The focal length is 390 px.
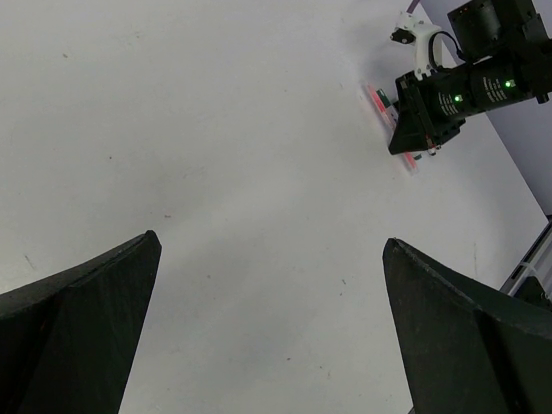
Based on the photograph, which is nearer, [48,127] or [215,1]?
[48,127]

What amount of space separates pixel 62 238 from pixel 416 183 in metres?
0.470

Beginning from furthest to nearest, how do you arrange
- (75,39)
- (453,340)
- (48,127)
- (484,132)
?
(484,132) > (75,39) > (48,127) > (453,340)

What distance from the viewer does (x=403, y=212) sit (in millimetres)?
559

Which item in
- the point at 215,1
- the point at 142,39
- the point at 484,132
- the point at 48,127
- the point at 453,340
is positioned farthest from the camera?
the point at 484,132

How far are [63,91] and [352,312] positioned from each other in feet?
1.322

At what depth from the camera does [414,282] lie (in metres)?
0.113

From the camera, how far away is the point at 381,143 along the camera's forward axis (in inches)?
22.50

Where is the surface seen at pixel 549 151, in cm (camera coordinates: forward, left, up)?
(70.1, -50.6, 10.3)

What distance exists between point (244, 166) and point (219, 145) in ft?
0.124

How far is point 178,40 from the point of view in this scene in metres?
0.463

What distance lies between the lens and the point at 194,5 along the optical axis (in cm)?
48.4

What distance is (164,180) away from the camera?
41.7 centimetres

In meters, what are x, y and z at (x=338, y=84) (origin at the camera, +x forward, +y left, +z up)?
(0.561, -0.091, 0.178)

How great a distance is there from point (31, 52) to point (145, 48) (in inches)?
4.42

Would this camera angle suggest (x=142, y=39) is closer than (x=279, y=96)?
Yes

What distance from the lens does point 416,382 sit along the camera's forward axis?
0.367 feet

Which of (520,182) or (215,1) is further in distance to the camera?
(520,182)

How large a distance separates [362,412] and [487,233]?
36.2cm

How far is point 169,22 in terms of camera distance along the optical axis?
463mm

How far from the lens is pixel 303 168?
19.65 inches

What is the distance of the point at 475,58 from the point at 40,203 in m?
0.461

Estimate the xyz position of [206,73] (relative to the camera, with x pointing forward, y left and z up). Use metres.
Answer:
(0.469, 0.083, 0.161)
